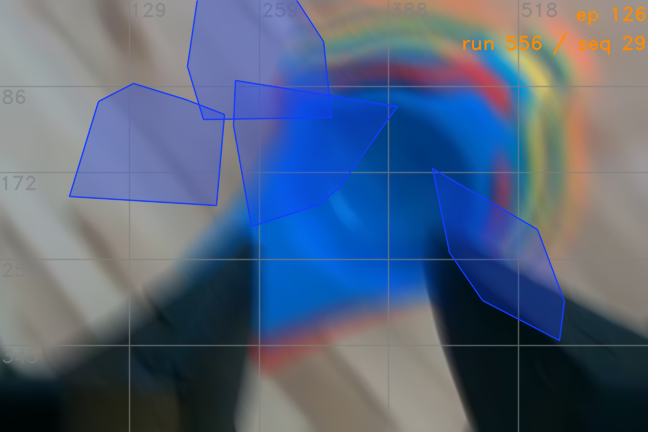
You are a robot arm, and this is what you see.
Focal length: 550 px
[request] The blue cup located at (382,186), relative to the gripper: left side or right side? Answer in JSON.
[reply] {"value": "right"}
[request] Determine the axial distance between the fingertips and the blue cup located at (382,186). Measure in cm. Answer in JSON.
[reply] {"value_cm": 3.5}
